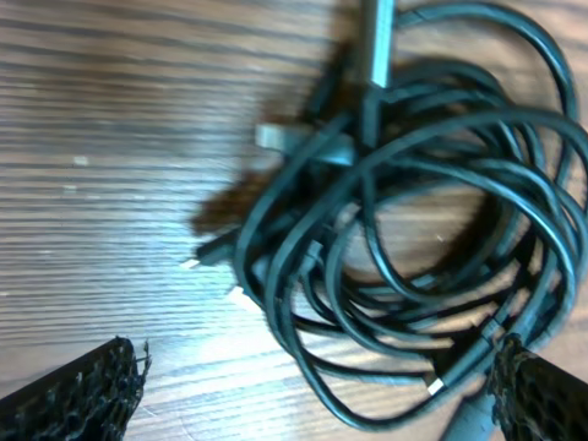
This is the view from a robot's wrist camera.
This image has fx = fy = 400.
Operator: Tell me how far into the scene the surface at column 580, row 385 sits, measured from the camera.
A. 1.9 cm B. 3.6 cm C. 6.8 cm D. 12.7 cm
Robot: C. 6.8 cm
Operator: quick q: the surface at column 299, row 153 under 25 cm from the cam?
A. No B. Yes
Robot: B. Yes
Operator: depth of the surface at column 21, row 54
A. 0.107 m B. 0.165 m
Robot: A. 0.107 m
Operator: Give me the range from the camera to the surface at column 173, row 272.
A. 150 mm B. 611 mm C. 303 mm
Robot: A. 150 mm
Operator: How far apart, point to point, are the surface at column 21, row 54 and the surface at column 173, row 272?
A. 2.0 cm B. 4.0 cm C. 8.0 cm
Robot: C. 8.0 cm
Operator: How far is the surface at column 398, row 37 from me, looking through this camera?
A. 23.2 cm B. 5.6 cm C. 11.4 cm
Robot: C. 11.4 cm
